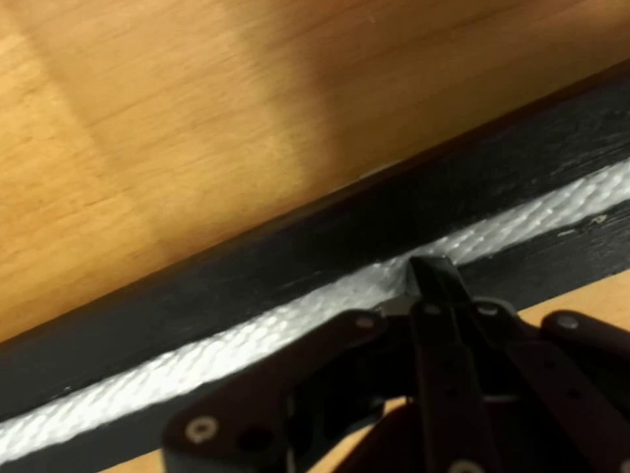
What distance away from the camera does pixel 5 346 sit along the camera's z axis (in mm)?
193

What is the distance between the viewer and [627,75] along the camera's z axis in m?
0.143

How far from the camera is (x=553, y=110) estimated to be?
146mm

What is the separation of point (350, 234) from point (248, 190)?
0.071 meters

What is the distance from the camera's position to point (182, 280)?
17.4cm

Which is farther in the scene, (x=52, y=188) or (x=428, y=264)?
(x=52, y=188)

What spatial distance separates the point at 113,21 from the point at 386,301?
0.151m

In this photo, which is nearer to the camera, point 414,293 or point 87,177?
point 414,293

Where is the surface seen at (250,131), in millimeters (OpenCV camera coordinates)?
(-27, -45, 207)

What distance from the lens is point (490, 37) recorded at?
7.34 inches

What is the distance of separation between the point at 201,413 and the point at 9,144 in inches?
7.16

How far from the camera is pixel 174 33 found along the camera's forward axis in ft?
0.636

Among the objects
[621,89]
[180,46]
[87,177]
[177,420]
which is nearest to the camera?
[177,420]

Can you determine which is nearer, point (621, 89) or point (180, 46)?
point (621, 89)

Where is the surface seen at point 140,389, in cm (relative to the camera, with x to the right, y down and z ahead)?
(-6.8, 6.0, 19.4)

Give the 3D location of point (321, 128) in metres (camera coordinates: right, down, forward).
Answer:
(0.003, -0.046, 0.205)

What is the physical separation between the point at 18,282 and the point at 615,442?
25.7cm

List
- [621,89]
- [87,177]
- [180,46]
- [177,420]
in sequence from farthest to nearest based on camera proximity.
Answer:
1. [87,177]
2. [180,46]
3. [621,89]
4. [177,420]

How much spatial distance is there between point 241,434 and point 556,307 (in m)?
0.198

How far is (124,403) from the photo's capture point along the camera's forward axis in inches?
7.74

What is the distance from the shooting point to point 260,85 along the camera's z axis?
199 millimetres

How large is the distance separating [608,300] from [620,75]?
129mm

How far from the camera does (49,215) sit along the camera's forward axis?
22.8 centimetres
